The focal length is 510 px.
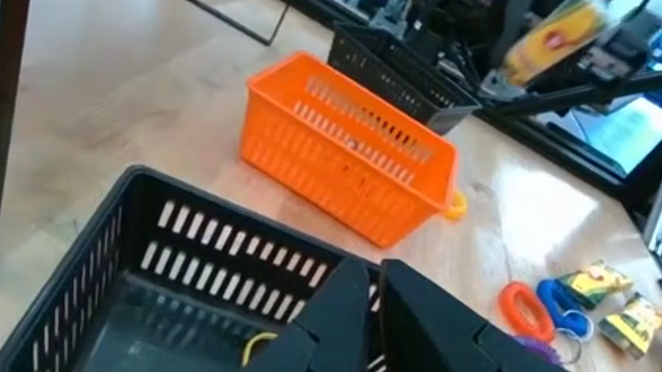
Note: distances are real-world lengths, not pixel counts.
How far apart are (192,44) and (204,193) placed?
0.284m

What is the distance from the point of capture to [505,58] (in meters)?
0.422

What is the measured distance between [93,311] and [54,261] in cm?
4.1

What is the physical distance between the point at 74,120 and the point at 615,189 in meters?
0.712

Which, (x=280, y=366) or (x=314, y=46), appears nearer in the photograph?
(x=280, y=366)

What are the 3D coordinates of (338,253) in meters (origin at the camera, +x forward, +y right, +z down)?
(0.244, 0.003, 0.032)

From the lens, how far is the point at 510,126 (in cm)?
73.2

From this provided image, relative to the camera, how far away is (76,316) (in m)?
0.188

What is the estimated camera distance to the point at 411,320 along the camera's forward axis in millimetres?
80

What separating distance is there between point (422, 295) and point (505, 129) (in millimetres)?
697

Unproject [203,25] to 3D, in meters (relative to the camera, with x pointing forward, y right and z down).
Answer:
(0.512, -0.130, -0.162)

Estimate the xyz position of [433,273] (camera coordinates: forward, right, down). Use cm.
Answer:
(37.4, 7.5, 6.4)

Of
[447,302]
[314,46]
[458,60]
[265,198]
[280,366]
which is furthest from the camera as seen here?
[458,60]

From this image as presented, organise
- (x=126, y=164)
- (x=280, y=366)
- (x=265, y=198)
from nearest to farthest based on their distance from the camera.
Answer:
(x=280, y=366) → (x=126, y=164) → (x=265, y=198)

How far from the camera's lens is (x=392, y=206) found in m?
0.339

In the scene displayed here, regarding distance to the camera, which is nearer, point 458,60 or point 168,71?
point 168,71

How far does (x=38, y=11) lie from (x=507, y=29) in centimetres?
38.1

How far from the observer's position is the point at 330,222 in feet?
1.178

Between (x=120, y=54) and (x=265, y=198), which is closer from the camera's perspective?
(x=265, y=198)

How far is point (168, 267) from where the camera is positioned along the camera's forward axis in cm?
24.3

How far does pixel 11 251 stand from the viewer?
22.5cm

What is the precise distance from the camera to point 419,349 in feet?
0.252

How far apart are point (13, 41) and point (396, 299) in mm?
143
